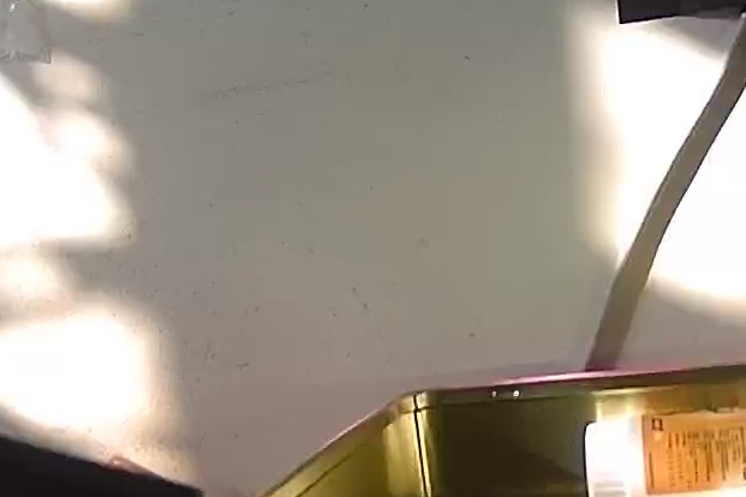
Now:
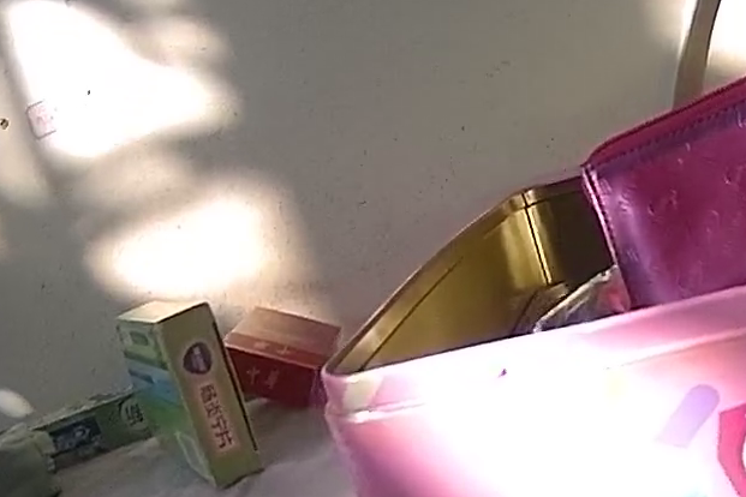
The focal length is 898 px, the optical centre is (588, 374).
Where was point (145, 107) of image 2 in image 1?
[41, 205]
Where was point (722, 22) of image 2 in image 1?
[670, 234]
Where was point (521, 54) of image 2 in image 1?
[443, 234]
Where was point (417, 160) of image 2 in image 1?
[310, 330]
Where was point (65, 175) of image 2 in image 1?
out of view
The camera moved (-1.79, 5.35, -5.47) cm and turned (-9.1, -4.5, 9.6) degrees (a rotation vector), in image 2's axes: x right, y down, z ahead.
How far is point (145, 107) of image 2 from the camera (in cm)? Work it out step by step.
In image 1: (41, 205)
Lens distortion: too large to triangulate
Depth by eye: about 51.0 cm
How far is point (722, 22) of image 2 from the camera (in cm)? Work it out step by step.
In image 1: (670, 234)
Lens distortion: too large to triangulate
Depth by eye: about 49.0 cm
